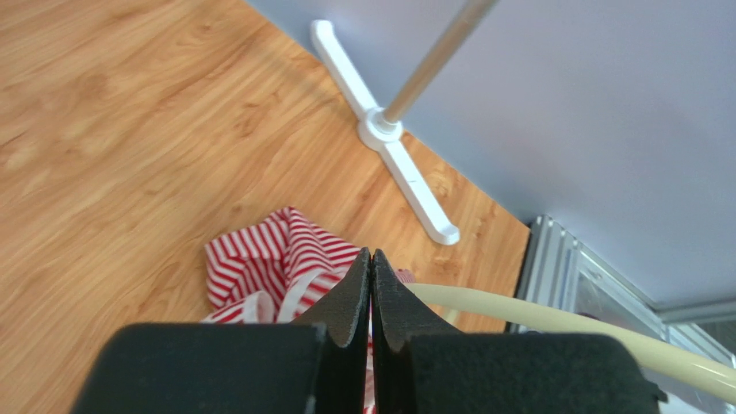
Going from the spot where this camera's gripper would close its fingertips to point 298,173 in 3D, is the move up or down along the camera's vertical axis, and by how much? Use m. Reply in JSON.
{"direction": "up", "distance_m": 0.064}

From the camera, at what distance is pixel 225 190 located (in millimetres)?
407

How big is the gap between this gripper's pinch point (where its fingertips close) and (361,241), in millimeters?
310

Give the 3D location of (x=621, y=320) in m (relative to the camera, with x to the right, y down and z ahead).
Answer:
(0.418, 0.185, 0.622)

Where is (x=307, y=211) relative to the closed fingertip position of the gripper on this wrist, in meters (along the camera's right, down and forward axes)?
(-0.076, -0.018, 0.293)

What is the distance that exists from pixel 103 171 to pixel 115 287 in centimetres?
11.6

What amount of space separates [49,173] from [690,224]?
78.4 centimetres

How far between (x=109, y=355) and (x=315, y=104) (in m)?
0.507

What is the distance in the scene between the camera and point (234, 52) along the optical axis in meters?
0.485

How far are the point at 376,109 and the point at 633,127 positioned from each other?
1.097 ft

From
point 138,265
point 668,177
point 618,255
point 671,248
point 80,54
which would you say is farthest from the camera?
point 618,255

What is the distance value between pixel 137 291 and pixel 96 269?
39 mm

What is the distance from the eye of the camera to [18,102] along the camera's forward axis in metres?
0.351

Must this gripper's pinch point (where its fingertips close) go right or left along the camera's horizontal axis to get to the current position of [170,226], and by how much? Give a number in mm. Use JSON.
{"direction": "left", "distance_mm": 200}

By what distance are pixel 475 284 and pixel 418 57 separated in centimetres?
32.9

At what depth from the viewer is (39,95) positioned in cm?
36.1

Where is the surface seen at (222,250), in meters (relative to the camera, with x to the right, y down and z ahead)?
(-0.140, 0.038, 0.348)

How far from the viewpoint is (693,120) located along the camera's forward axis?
438 millimetres

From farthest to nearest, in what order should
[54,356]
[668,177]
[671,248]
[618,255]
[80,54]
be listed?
1. [618,255]
2. [671,248]
3. [668,177]
4. [80,54]
5. [54,356]

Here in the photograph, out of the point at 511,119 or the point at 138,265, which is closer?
the point at 138,265

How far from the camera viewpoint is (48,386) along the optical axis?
0.933 ft

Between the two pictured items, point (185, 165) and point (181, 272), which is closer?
point (181, 272)

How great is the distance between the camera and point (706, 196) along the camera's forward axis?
19.54 inches

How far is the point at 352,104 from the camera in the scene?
528mm

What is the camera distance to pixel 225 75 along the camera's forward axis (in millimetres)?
465

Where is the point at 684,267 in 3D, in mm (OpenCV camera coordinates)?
(498, 90, 590)

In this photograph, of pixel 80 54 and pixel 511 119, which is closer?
pixel 80 54
